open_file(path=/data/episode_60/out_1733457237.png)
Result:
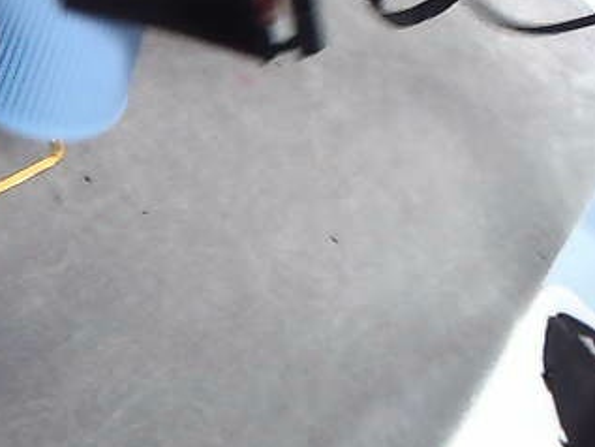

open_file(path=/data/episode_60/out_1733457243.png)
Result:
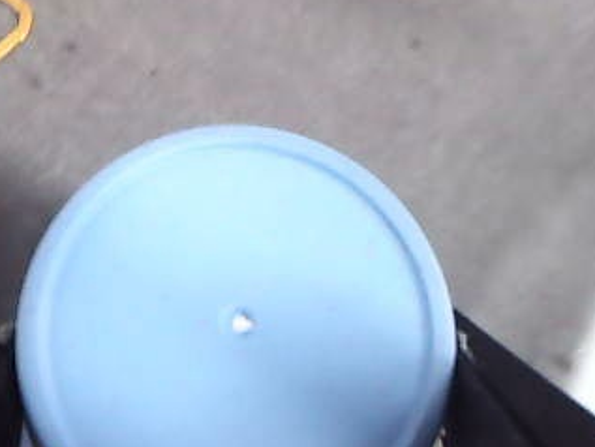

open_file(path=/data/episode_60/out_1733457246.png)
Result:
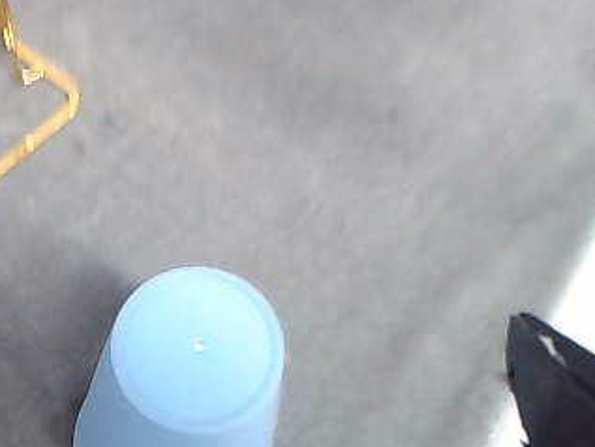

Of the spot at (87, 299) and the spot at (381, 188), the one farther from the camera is the spot at (381, 188).
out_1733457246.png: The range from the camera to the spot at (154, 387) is 26 centimeters.
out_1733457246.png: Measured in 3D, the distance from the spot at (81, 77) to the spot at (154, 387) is 26 centimeters.
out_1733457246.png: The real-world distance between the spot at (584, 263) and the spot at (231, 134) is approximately 20 centimeters.
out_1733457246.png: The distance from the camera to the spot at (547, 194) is 50 centimeters.
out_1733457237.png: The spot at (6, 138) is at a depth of 48 centimeters.
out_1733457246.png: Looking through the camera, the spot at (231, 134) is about 48 centimeters away.
